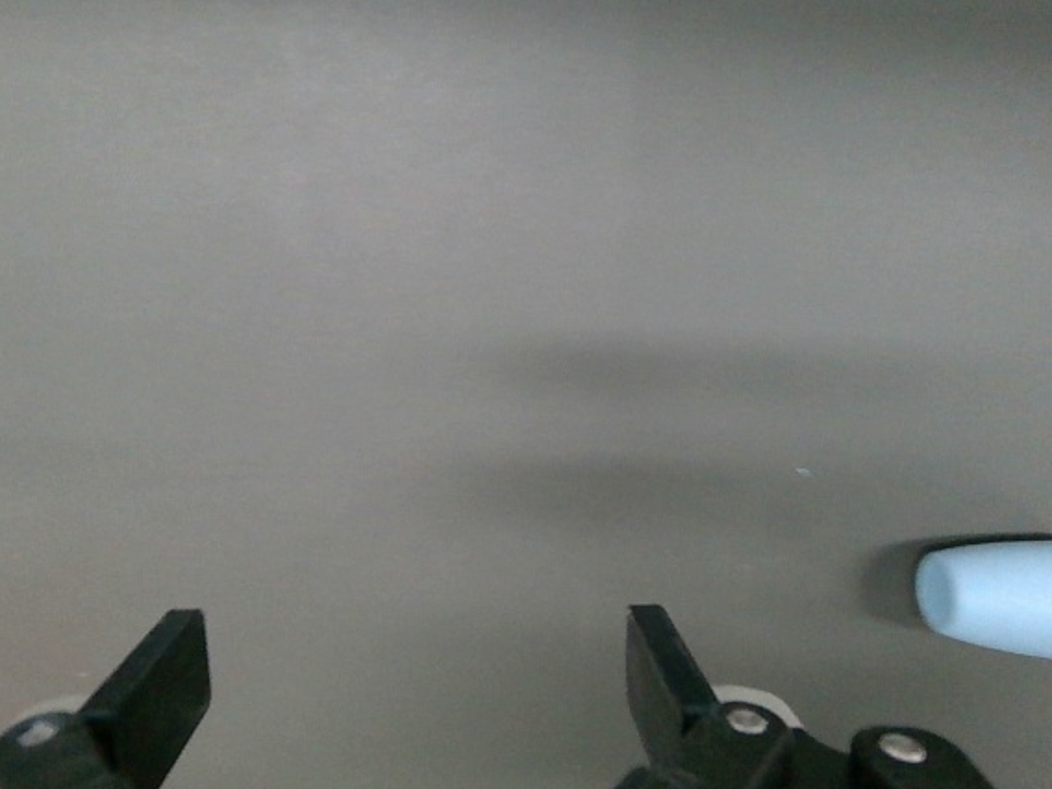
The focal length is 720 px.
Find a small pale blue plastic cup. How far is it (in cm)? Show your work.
Location: (984, 595)
Edge pixels: (983, 543), (983, 645)
Apparent size = 645 - 543 = 102 px
Physical size ≈ 6.4 cm
Depth = focal length · physical size / apparent size = 720 · 6.4 / 102 = 45.2 cm
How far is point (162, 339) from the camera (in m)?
0.48
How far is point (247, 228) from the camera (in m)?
0.46
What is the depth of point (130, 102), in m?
0.45
